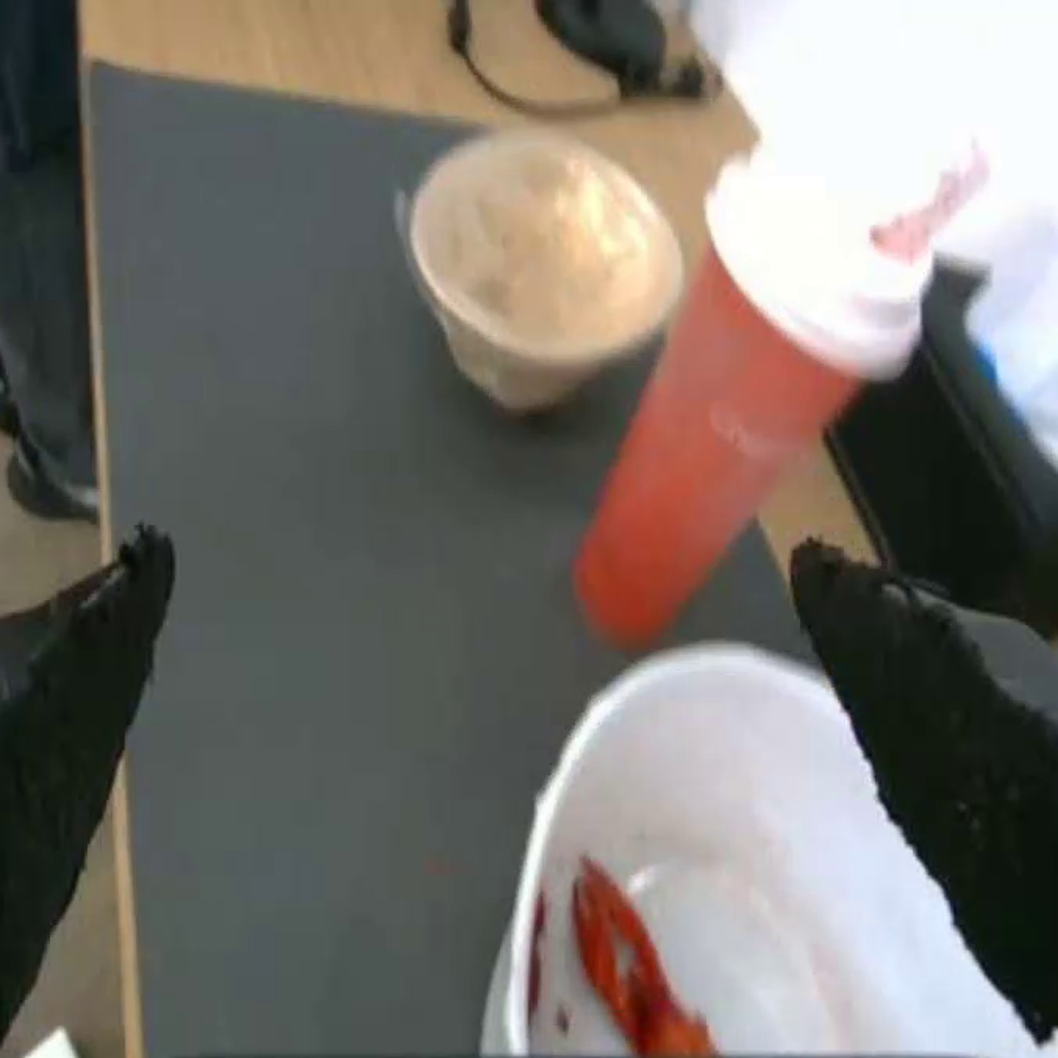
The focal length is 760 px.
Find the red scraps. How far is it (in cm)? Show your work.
Pixel: (630, 977)
Edges: (593, 988), (656, 951)
Apparent size = sqrt((656 - 593)^2 + (988 - 951)^2) = 73 px
Actual size ≈ 3.0 cm
Depth = focal length * actual size / apparent size = 760 * 3.0 / 73 = 31.2 cm
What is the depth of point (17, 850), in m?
0.082
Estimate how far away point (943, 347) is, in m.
0.508
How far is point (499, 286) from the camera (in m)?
0.502
